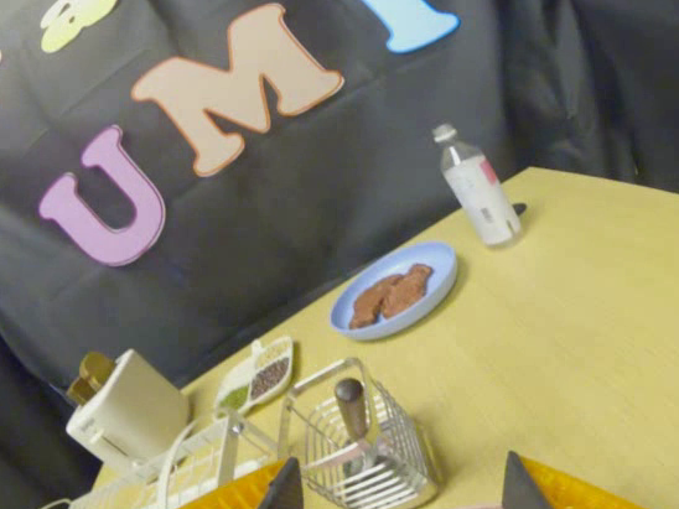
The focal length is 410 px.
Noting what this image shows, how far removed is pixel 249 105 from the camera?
82.2 centimetres

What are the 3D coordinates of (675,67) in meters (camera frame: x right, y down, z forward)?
(0.625, -0.477, 0.511)

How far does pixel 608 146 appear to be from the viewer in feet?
2.536

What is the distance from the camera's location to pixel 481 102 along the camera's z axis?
782 mm

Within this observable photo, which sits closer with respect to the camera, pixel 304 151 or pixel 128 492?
pixel 128 492

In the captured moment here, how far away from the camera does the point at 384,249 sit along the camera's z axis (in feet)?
3.019

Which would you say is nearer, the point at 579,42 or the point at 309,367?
the point at 309,367

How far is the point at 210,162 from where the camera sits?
85.7 cm

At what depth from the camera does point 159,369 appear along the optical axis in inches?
39.51

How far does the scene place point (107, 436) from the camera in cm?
48.2

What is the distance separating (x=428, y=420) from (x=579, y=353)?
6.05 inches

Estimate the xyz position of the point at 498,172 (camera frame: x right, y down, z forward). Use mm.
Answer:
(339, -216, 829)

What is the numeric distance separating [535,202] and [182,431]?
2.384 feet

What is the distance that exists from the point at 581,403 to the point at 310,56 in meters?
0.868

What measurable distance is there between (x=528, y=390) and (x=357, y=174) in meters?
0.685

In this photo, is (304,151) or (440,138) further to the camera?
(304,151)

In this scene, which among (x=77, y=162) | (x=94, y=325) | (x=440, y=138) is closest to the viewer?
(x=440, y=138)

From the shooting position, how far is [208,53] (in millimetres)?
774

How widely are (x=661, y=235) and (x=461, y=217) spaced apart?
1.303 ft

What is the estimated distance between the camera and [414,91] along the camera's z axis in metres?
0.804

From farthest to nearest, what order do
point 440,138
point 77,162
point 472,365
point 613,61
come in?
point 77,162 → point 613,61 → point 440,138 → point 472,365

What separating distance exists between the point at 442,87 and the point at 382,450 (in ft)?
2.656

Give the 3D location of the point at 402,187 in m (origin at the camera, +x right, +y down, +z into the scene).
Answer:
(0.131, -0.170, 0.871)
